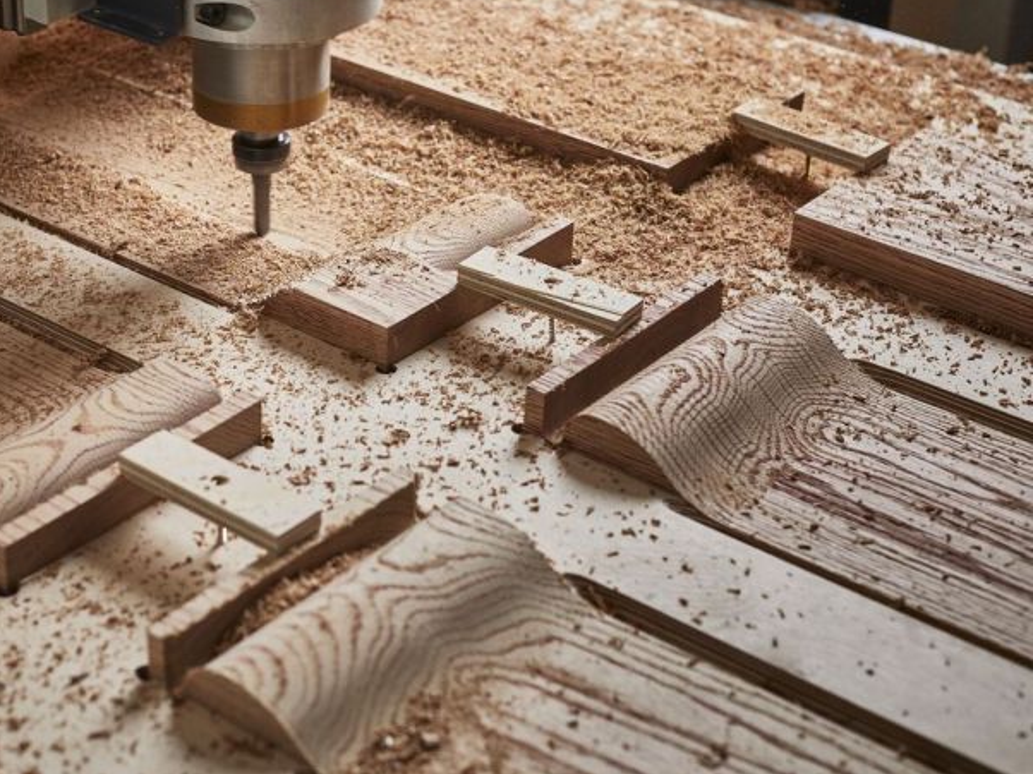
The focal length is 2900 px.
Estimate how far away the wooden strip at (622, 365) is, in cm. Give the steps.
Edge pixels: (519, 427), (722, 281)
Physical size ~ 12.7 cm
Size in the image = sqrt((722 - 519)**2 + (427 - 281)**2) = 250 px
Depth = focal length * physical size / size in the image = 2900 * 12.7 / 250 = 147.3 cm
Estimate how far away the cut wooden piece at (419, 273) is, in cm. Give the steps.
Edge pixels: (262, 312), (571, 223)
Physical size ~ 16.8 cm
Size in the image = sqrt((571 - 262)**2 + (312 - 223)**2) = 322 px
Depth = focal length * physical size / size in the image = 2900 * 16.8 / 322 = 151.3 cm
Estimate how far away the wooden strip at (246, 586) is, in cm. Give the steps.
Edge pixels: (145, 667), (419, 480)
Physical size ~ 14.9 cm
Size in the image = sqrt((419 - 145)**2 + (667 - 480)**2) = 332 px
Depth = focal length * physical size / size in the image = 2900 * 14.9 / 332 = 130.2 cm
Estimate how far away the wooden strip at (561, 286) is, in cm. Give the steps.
Edge pixels: (460, 261), (636, 321)
Physical size ~ 9.5 cm
Size in the image = sqrt((636 - 460)**2 + (321 - 261)**2) = 186 px
Depth = focal length * physical size / size in the image = 2900 * 9.5 / 186 = 148.1 cm
